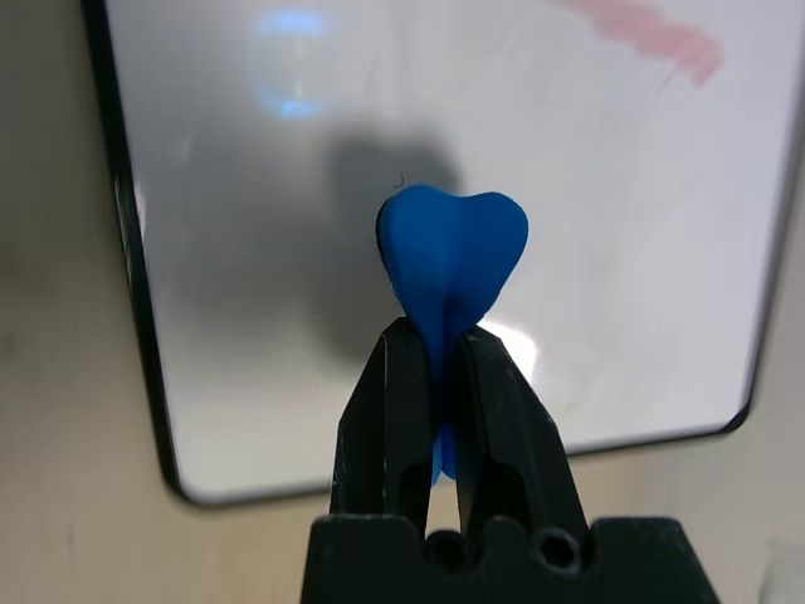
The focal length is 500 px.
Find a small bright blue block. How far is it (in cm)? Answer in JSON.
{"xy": [453, 252], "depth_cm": 11.5}
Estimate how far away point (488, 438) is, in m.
0.08
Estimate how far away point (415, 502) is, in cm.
8.2
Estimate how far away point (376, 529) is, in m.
0.06
